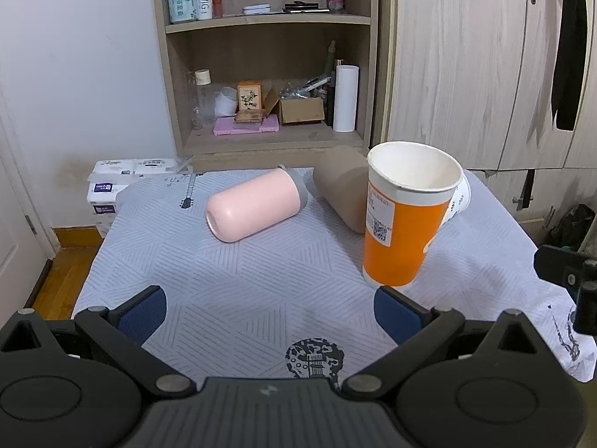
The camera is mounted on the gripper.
- To pick up the pink tumbler at column 270, row 198, how wide is it across?
- about 5.9 cm
- How long is the pink tumbler at column 270, row 198, measured along its longest visible side?
- about 12.2 cm
- Compare the depth of the orange paper cup at column 428, row 180 and the pink tumbler at column 270, row 198; which is closer to the camera?
- the orange paper cup
